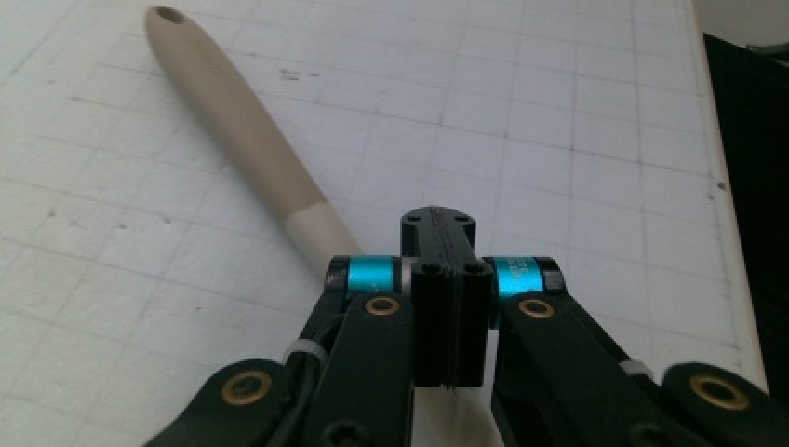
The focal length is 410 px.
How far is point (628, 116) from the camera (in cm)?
15.0
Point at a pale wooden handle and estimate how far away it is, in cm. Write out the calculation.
Pixel: (218, 94)
Edges: (227, 150), (270, 118)
Size in the image = sqrt((270 - 227)^2 + (150 - 118)^2) = 54 px
Real size ≈ 1.8 cm
Distance from the camera = focal length * real size / size in the image = 410 * 1.8 / 54 = 13.7 cm
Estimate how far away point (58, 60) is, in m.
0.166
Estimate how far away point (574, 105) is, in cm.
15.3
